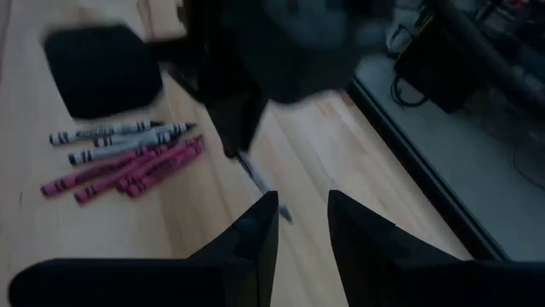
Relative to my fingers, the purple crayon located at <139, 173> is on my left.
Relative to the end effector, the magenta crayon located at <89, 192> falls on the left.
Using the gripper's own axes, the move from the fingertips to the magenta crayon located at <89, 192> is 15.3 cm left, 4.5 cm down and 9.0 cm forward.
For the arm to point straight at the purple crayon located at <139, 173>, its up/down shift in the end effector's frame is 4.0 cm down.
